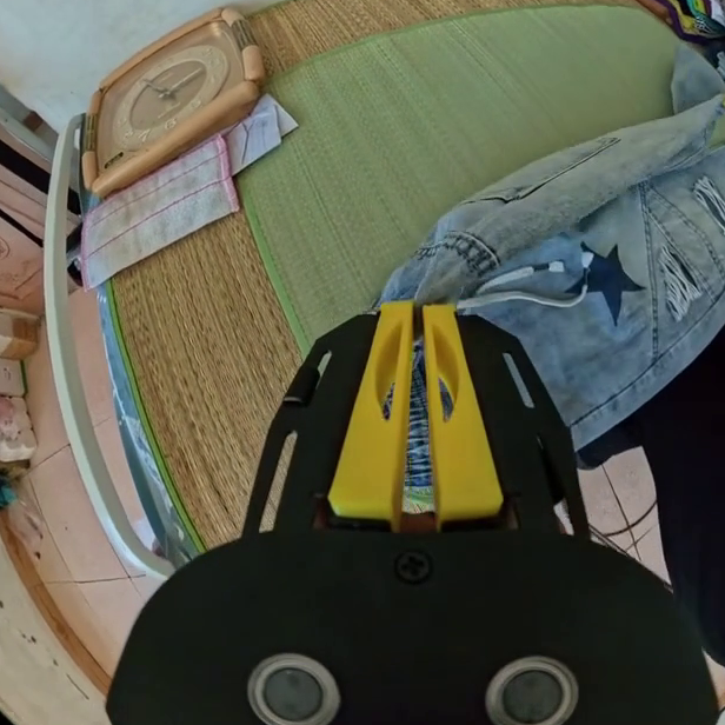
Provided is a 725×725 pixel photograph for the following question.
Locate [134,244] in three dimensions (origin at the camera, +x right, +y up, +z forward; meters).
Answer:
(-0.346, 0.160, 0.417)

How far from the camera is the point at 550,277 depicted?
32.1 centimetres

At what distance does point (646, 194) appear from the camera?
30.5 cm

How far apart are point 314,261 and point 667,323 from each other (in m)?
0.451

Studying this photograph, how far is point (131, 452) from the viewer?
418 millimetres

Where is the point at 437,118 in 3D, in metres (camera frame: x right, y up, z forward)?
(0.095, 0.342, 0.377)

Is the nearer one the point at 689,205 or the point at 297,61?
the point at 689,205

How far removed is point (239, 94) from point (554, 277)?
1.619 ft

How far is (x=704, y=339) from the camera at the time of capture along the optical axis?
27.8 cm

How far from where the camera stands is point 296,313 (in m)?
0.394

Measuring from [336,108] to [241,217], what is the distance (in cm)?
21.1

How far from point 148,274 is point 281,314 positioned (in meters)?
0.226

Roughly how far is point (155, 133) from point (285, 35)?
296 mm

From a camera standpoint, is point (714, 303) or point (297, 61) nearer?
point (714, 303)

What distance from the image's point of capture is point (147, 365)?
0.419 meters

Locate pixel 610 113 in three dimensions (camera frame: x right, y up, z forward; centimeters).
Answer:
(38.8, 39.6, 33.3)

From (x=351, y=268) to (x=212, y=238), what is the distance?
0.203 meters

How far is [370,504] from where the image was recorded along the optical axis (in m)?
0.068

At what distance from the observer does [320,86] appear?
1.320ft

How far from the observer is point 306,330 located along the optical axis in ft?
1.282
